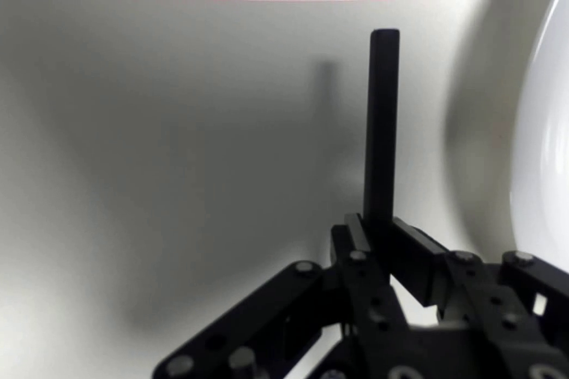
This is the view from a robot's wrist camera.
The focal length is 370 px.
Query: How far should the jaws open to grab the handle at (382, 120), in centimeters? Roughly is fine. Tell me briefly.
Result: To grasp the handle at (382, 120), the gripper must open about 1 cm.
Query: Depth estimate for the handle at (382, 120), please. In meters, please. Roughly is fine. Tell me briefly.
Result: The z-distance from the camera to the handle at (382, 120) is 0.14 m.
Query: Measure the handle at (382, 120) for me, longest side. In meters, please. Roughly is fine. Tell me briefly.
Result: Along its longest axis, the handle at (382, 120) measures 0.07 m.
